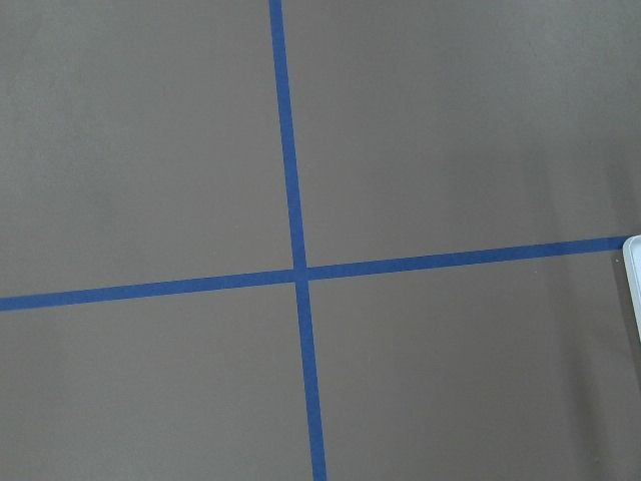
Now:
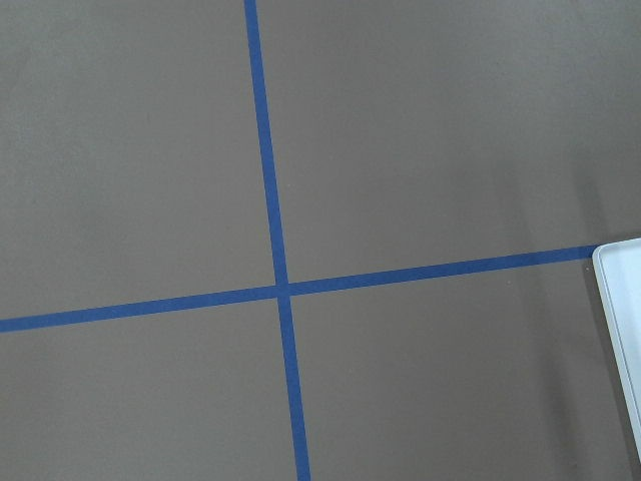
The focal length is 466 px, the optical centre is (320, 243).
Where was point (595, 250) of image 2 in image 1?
[626, 241]
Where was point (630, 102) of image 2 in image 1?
out of view
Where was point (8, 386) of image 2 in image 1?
[16, 365]
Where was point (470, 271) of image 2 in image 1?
[495, 259]
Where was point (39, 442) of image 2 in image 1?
[47, 423]
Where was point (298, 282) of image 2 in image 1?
[317, 266]
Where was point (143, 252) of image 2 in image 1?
[157, 231]
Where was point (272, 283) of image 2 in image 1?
[290, 266]
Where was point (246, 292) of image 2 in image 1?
[263, 275]
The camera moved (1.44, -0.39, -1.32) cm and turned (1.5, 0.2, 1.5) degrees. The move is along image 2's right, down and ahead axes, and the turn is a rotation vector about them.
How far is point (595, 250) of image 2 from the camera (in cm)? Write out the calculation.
In image 1: (626, 241)
Lens distortion: small
With the camera's turn undone = (626, 241) rotated by (-1.5, -0.2, -1.5) degrees = (624, 245)
Disparity in x = 624 - 595 = 29 px
Pixels from centre = 624 - 320 = 304 px
Depth = (focal length × move right - pixels from centre × move ahead) / disparity = (466 × 1.44 - 304 × (-1.32)) / 29 = (671.04 - (-401.28)) / 29 = 1072.32 / 29 = 37.0 cm
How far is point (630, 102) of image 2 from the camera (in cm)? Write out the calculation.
In image 1: out of view, so can't triangulate
Depth by eye ≈ 38.6 cm
